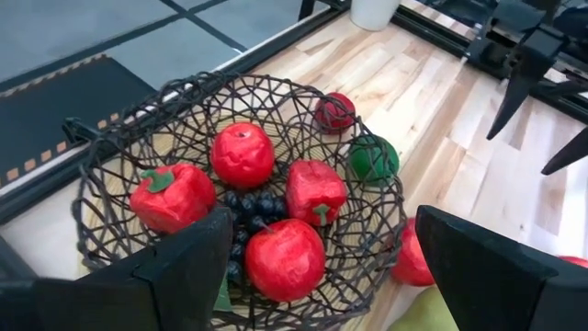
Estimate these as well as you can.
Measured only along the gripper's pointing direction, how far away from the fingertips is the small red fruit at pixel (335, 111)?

Approx. 11.3 inches.

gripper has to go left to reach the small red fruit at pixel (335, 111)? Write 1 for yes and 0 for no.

0

